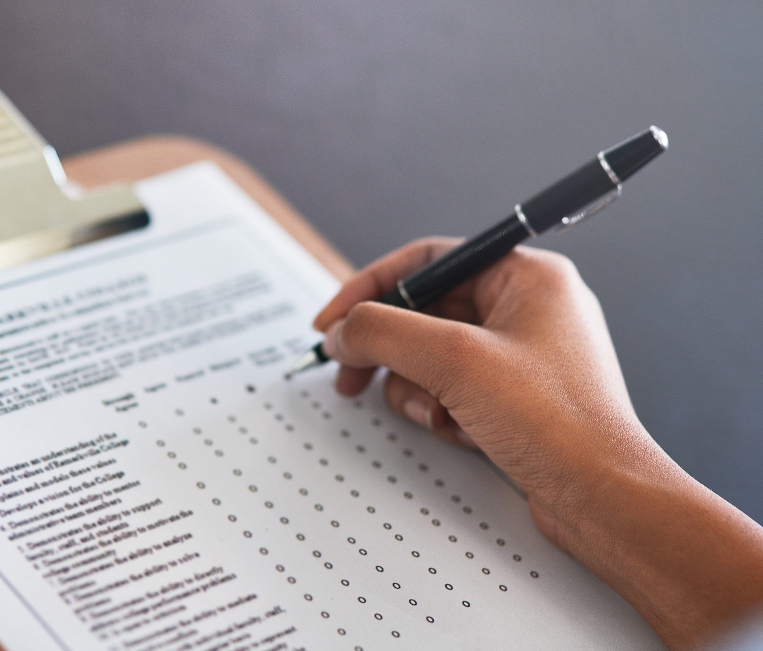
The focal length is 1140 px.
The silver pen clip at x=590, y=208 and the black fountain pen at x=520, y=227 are 0.8 in apart.
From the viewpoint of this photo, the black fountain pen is 12.9 in away.
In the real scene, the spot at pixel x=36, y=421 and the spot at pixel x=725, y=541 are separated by 7.1 in, point to point.
